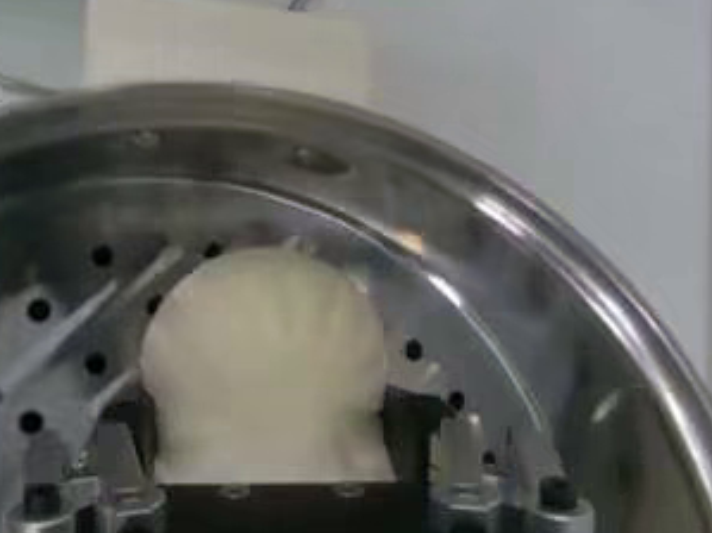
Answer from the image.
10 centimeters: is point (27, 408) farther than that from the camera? yes
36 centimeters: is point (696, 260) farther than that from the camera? yes
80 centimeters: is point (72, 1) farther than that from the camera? no
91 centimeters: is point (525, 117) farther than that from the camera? no
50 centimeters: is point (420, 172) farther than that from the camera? no
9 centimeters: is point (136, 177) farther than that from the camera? yes
